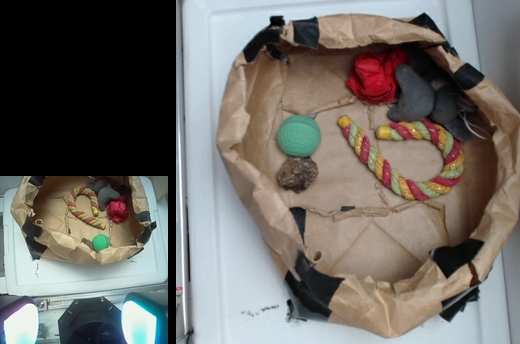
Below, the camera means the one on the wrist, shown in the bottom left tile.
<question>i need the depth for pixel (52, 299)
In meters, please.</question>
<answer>0.268 meters</answer>
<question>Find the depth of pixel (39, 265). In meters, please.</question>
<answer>0.275 meters</answer>
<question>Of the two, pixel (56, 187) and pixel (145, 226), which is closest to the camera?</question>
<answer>Pixel (145, 226)</answer>
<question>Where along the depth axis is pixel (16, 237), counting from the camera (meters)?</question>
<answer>0.279 meters</answer>
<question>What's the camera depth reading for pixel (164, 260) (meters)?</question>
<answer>0.286 meters</answer>
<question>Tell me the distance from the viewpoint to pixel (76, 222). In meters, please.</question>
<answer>0.289 meters</answer>
